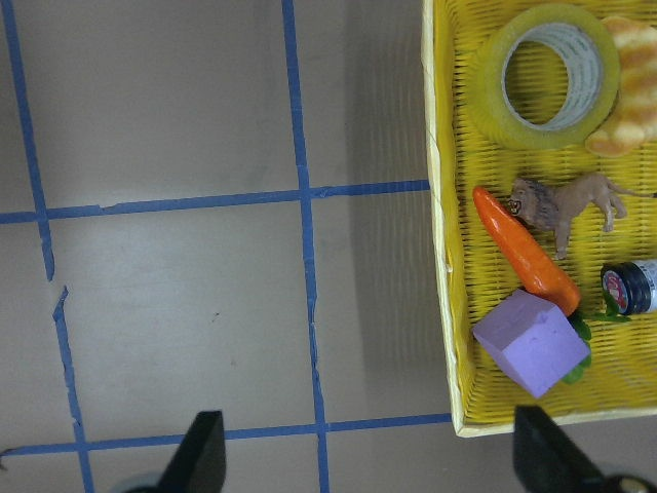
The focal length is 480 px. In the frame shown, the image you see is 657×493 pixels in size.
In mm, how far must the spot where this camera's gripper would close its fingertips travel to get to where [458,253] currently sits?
283

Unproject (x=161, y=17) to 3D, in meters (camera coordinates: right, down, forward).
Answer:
(-0.145, -0.198, 0.409)

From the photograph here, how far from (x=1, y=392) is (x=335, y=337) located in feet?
1.104

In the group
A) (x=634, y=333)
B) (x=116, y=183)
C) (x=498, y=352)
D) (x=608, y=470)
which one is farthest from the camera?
(x=608, y=470)

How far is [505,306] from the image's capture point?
438 mm

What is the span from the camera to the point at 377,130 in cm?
43.3

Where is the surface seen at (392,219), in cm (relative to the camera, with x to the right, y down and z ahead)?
(5.9, -2.7, 44.9)

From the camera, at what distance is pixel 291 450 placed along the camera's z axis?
1.612 feet

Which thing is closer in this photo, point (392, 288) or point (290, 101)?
point (290, 101)

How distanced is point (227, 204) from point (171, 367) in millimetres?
171

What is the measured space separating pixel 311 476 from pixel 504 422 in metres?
0.210

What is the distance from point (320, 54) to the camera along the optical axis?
0.419 meters

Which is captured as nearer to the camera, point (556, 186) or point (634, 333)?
point (556, 186)

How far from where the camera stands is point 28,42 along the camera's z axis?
1.346 feet

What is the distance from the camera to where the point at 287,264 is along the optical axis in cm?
45.4

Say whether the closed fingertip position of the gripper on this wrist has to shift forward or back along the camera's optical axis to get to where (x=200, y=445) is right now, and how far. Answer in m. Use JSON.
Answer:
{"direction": "back", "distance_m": 0.037}

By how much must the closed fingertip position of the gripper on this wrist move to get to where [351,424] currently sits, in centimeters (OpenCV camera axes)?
(1.0, 12.3, 32.7)

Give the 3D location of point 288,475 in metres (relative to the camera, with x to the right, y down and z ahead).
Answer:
(-0.042, 0.237, 0.497)

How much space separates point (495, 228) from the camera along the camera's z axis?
42.2cm

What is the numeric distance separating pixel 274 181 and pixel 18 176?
0.232 metres

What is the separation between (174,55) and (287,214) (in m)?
0.170

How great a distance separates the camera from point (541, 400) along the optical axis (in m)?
0.430

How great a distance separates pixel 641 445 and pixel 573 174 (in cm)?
30.2

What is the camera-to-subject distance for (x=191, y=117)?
0.426 metres

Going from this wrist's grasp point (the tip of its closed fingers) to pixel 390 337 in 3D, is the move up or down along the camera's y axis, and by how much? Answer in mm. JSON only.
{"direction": "down", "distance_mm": 31}

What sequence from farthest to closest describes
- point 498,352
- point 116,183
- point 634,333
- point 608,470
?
point 608,470 > point 634,333 > point 116,183 > point 498,352

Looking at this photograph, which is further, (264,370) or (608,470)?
(608,470)
